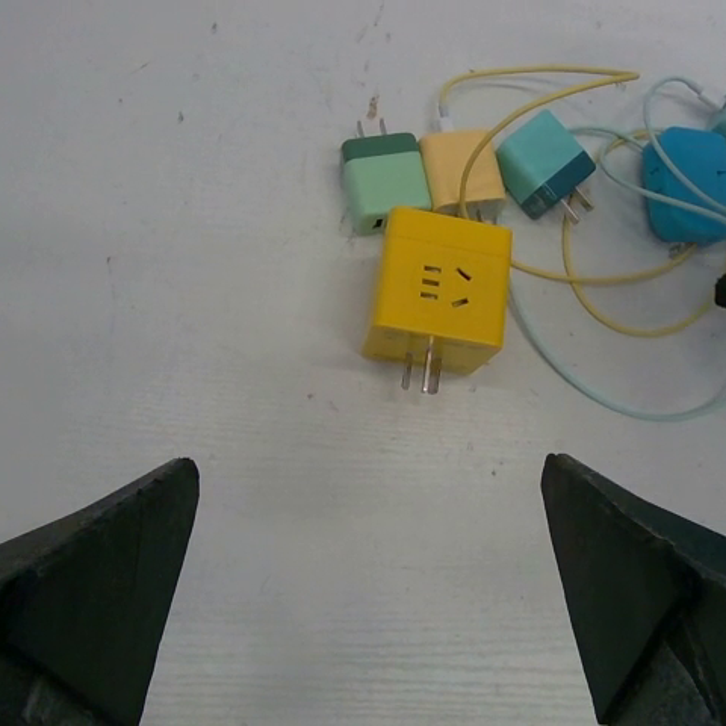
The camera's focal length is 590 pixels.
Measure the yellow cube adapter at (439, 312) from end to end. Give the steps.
Real size: about 8.6 cm
Opposite edges: (424, 391), (457, 219)
Apparent size = sqrt((457 - 424)^2 + (391 - 219)^2) = 175 px
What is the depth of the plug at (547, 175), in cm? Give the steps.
Real size: about 4.5 cm
Opposite edges: (516, 200), (581, 148)
Apparent size = sqrt((581 - 516)^2 + (200 - 148)^2) = 83 px
Distance = focal length * real size / apparent size = 590 * 4.5 / 83 = 32.0 cm
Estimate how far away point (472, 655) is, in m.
0.282
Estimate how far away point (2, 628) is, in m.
0.074
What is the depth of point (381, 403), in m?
0.303
